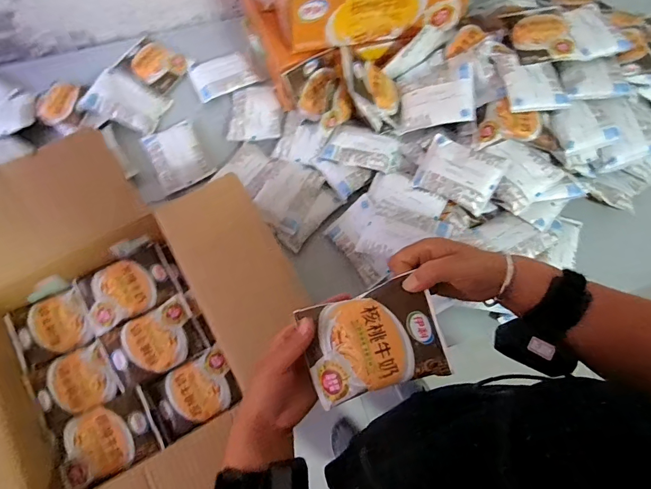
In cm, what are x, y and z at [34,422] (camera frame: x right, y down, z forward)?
(-39.9, 24.5, 55.7)

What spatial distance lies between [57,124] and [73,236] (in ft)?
0.939

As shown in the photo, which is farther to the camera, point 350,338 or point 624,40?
point 624,40

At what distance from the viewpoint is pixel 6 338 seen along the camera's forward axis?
58.9 centimetres

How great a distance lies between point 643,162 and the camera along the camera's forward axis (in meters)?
0.717

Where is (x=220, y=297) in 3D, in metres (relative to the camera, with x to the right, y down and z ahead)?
(-0.146, 0.074, 0.565)

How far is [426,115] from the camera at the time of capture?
0.702 m

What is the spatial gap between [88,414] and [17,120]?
55.7 centimetres

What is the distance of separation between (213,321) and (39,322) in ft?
0.907

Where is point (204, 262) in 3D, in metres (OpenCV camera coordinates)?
(-0.167, 0.026, 0.565)

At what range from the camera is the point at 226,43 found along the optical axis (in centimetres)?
99.8

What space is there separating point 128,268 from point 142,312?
0.245ft

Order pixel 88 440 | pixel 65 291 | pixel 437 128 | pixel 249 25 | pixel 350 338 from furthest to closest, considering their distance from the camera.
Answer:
pixel 249 25 → pixel 437 128 → pixel 65 291 → pixel 88 440 → pixel 350 338

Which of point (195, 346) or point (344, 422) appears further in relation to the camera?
point (344, 422)

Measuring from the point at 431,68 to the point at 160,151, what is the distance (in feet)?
1.665

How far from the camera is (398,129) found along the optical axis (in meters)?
0.734

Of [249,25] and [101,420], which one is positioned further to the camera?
[249,25]

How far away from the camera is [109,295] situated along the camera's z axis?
62.2 cm

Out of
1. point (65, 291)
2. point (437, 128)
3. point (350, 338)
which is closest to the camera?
point (350, 338)

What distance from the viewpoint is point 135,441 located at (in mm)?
560

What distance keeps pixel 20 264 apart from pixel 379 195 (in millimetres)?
546

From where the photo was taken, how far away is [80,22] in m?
0.835

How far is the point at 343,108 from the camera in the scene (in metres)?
0.746
